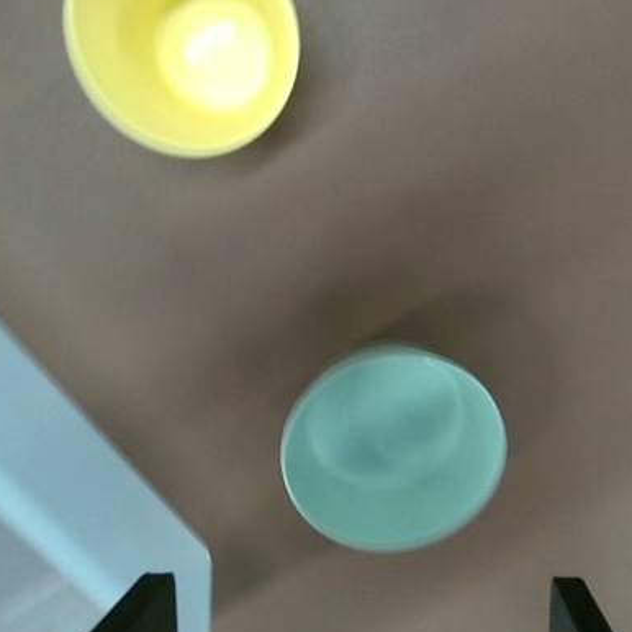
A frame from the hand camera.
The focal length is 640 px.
If the image were rotated a full 360 degrees, which side would the yellow cup near (180, 33) be on, right or left?
A) left
B) right
Answer:
A) left
If the yellow cup near (180, 33) were slid left in the camera's view with the gripper held still, would the two get closer?
A) yes
B) no
Answer:
B) no
